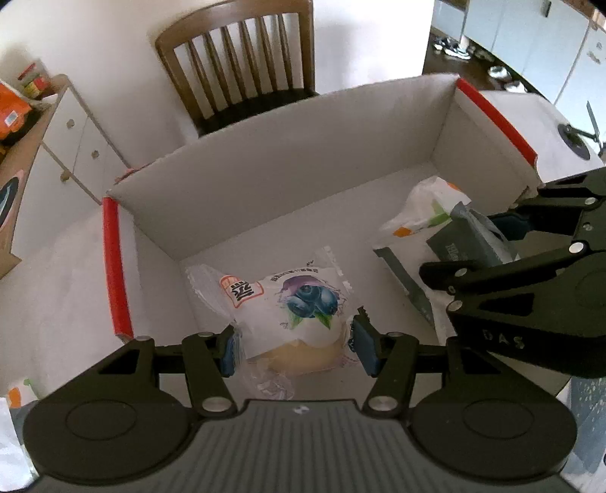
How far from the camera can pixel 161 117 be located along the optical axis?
79.3cm

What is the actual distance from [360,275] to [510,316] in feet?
0.49

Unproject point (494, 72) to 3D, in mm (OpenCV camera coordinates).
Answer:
(1508, -1403, 1474)

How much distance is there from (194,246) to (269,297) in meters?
0.13

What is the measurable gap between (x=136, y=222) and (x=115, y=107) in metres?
0.81

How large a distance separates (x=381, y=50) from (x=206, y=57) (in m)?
0.66

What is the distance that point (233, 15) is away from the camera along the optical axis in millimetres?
563

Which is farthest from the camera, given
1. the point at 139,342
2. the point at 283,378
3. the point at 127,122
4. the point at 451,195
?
the point at 127,122

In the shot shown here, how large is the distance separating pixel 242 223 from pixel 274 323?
0.13 m

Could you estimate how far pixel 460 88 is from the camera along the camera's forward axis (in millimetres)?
175

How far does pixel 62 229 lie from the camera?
422 millimetres

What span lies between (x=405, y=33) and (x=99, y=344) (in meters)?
1.26

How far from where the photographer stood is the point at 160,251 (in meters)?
0.20

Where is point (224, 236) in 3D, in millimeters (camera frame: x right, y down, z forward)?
(-65, -14, 236)

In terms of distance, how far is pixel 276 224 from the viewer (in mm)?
246

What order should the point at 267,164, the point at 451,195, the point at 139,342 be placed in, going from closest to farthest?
the point at 139,342 < the point at 451,195 < the point at 267,164

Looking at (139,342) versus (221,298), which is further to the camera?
(221,298)

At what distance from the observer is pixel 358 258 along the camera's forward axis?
8.99 inches

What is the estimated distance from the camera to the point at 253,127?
0.16 meters

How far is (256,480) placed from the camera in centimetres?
3.7

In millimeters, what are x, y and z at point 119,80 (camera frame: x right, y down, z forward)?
(-544, -517, 602)

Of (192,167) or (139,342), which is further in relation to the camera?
(192,167)

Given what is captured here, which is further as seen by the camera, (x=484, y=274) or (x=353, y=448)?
(x=484, y=274)
